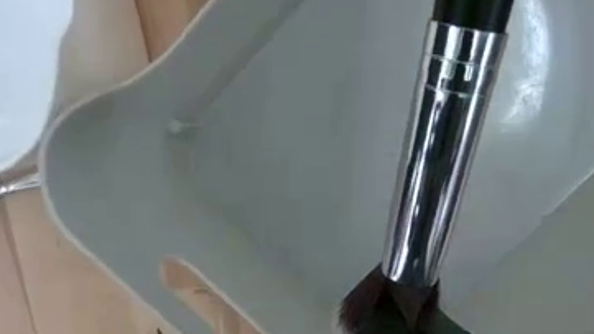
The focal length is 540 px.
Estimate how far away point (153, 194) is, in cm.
17.4
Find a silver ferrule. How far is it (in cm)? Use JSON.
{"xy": [461, 50], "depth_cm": 8.4}
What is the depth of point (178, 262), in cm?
16.5
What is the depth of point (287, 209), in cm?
21.1
